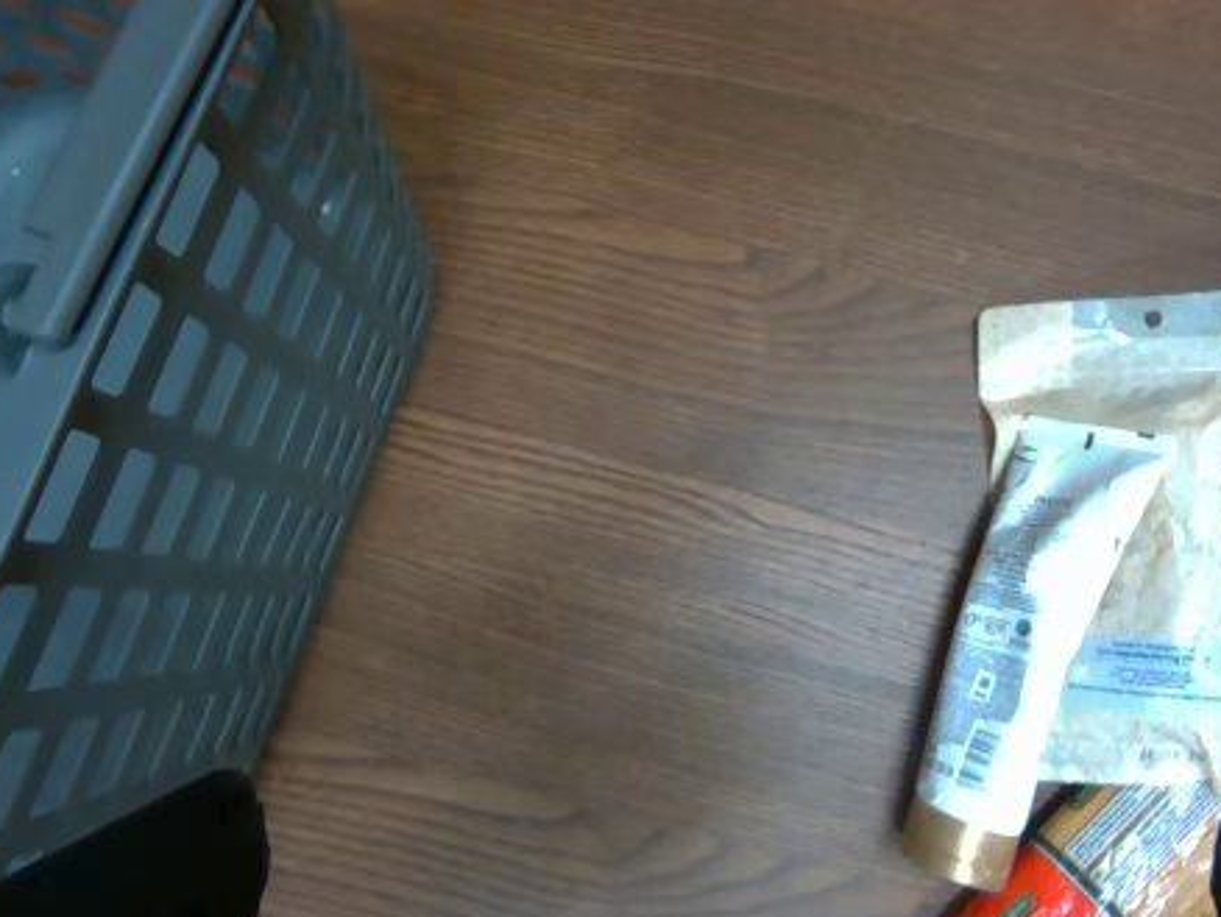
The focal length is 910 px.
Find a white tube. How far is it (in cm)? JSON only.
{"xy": [1088, 469], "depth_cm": 40.9}
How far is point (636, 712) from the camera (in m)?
0.429
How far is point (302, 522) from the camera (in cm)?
35.4
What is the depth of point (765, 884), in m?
0.419
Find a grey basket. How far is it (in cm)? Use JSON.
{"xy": [132, 249], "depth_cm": 18.5}
